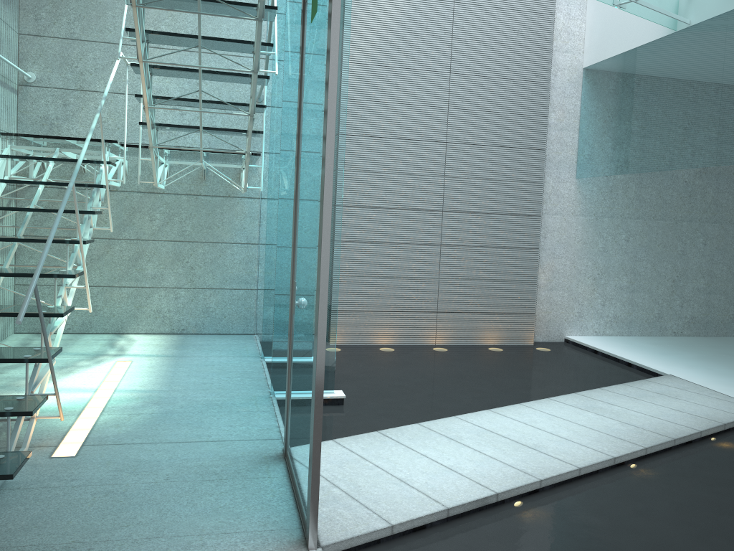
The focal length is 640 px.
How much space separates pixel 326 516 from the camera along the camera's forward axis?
232cm

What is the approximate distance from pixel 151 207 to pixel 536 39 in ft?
12.5

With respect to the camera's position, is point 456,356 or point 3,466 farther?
point 456,356

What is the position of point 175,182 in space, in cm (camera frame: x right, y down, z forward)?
(-163, -61, 543)

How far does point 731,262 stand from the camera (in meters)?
6.76

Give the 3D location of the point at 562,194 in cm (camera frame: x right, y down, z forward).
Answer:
(193, -58, 626)

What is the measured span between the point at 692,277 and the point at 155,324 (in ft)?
17.7

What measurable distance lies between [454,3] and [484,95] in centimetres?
85

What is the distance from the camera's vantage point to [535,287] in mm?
6055

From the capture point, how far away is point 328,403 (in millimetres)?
3866

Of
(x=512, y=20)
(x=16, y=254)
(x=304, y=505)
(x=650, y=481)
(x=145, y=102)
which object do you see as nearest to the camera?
(x=304, y=505)

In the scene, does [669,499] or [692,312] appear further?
[692,312]

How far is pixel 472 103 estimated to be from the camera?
19.0 feet

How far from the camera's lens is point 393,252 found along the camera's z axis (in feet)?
18.8

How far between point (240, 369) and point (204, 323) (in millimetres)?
1297

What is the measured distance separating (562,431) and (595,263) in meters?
3.35

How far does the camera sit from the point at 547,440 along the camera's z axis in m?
3.25

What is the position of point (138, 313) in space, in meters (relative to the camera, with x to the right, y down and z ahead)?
(-1.95, 0.51, 5.43)

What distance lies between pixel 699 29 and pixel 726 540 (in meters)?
3.75

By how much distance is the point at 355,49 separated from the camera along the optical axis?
553cm

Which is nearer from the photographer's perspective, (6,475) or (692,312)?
(6,475)

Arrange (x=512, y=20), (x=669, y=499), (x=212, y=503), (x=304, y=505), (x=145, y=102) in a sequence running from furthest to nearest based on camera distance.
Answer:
(x=512, y=20), (x=145, y=102), (x=669, y=499), (x=212, y=503), (x=304, y=505)

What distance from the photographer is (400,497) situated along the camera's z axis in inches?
98.7
